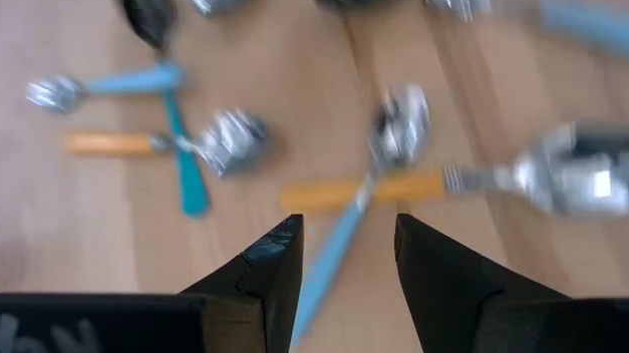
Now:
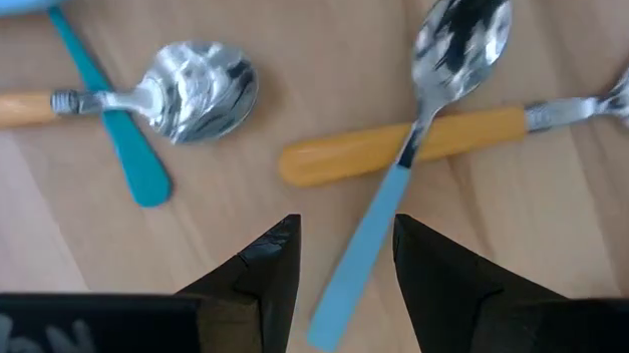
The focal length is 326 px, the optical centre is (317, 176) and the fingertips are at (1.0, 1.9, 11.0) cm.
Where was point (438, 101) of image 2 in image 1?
[383, 160]
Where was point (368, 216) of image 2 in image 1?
[329, 239]
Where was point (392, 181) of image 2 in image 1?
[349, 216]
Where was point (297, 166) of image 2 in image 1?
[290, 199]
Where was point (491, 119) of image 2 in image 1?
[420, 177]
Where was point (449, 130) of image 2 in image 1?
[391, 182]
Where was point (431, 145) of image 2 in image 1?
[379, 191]
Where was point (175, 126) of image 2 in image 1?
[218, 164]
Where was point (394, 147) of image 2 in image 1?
[353, 191]
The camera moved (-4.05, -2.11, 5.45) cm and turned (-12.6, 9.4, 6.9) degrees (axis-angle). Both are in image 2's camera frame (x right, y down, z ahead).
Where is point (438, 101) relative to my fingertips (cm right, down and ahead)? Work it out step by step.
In image 1: (383, 160)
Lens distortion: small
Corrected for the turn = (383, 160) rotated by (12.6, -9.4, -6.9) degrees = (323, 82)
Shift in x = 323 - 438 = -115 px
Pixels from centre = 323 - 317 = 6 px
Depth = (focal length * move right - pixels from centre * move ahead) / shift = (326 * (-4.05) - 6 * 5.45) / (-115) = (-1320.3 - 32.7) / (-115) = -1353 / (-115) = 11.8 cm
Right of the camera = (x - centre x) * depth / focal length = (438 - 317) * 11.8 / 326 = 4.4 cm
Down from the camera = (y - centre y) * depth / focal length = (101 - 176) * 11.8 / 326 = -2.7 cm
From the fingertips = (right, down, depth) - fingertips = (4.4, -2.7, 11.8) - (1.0, 1.9, 11.0) = (3.4, -4.6, 0.8) cm
Between the fingers? no
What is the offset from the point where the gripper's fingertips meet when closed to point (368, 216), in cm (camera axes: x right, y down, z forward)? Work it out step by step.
In image 1: (329, 239)
Lens distortion: small
Corrected for the turn = (329, 239) rotated by (12.6, -9.4, -6.9) degrees = (279, 168)
Shift in x = 279 - 368 = -89 px
Pixels from centre = 279 - 317 = -38 px
Depth = (focal length * move right - pixels from centre * move ahead) / shift = (326 * (-4.05) - (-38) * 5.45) / (-89) = (-1320.3 - (-207.1)) / (-89) = -1113.2 / (-89) = 12.5 cm
Right of the camera = (x - centre x) * depth / focal length = (368 - 317) * 12.5 / 326 = 2.0 cm
Down from the camera = (y - centre y) * depth / focal length = (216 - 176) * 12.5 / 326 = 1.5 cm
From the fingertips = (right, down, depth) - fingertips = (2.0, 1.5, 12.5) - (1.0, 1.9, 11.0) = (1.0, -0.4, 1.5) cm
Between the fingers? no
